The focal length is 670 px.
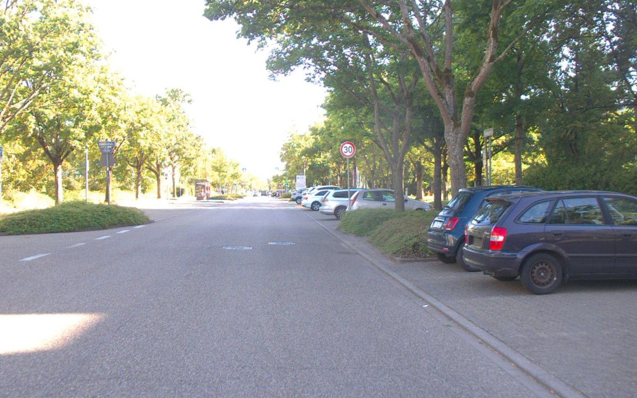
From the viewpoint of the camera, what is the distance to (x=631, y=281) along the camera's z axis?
1059cm

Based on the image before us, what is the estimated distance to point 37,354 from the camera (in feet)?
19.6

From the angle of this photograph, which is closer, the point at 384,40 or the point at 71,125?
the point at 384,40

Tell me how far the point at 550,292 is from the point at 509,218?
3.69 ft

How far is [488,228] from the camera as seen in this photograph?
988cm

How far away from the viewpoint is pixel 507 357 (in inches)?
253

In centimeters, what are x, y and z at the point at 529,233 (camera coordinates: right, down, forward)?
(300, 47, 961)

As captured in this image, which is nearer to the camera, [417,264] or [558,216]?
[558,216]

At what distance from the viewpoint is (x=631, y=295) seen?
30.3ft

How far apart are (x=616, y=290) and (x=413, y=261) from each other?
4.86 m

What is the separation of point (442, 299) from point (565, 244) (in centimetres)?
191

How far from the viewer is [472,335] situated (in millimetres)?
7264

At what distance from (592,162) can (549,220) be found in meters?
21.2

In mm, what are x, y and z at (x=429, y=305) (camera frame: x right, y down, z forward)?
(1516, 1393, 9223)

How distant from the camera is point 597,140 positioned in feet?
95.9

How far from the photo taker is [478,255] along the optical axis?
395 inches

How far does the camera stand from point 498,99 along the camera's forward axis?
2525cm

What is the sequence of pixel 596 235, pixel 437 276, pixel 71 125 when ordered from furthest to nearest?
pixel 71 125 > pixel 437 276 > pixel 596 235

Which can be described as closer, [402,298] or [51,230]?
[402,298]

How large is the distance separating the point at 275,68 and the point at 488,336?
58.8 ft

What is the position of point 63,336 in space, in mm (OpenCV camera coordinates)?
(-2533, 1300, 6584)

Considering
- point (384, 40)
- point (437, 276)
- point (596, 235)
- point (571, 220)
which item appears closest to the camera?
point (596, 235)

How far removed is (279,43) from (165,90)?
117ft
